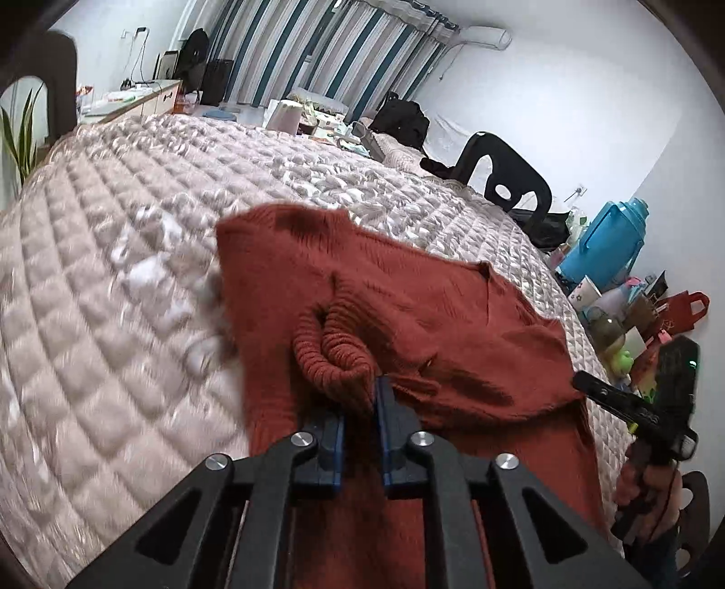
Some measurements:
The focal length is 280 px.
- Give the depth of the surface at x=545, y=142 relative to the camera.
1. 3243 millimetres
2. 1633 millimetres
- 2
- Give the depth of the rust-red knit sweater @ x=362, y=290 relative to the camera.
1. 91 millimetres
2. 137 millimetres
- 2
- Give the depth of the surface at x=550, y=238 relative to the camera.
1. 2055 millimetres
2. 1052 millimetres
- 2
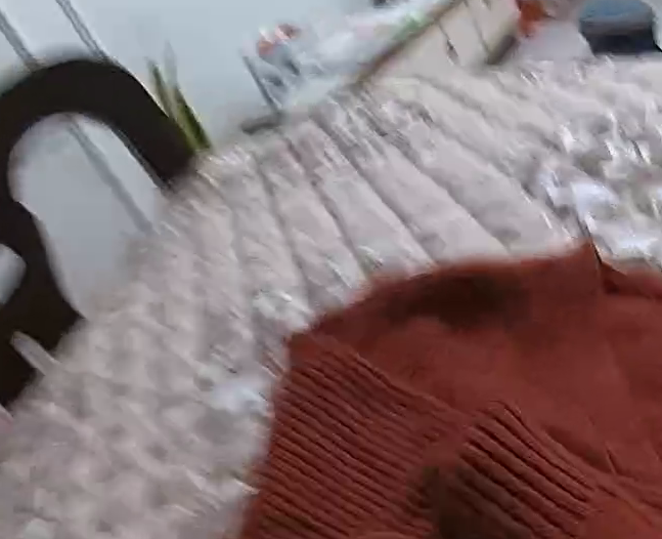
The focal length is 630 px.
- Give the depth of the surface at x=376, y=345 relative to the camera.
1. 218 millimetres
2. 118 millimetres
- 1
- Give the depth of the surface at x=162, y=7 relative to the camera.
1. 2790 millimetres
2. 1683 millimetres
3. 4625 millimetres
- 2
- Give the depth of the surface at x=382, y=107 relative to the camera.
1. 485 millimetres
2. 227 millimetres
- 1
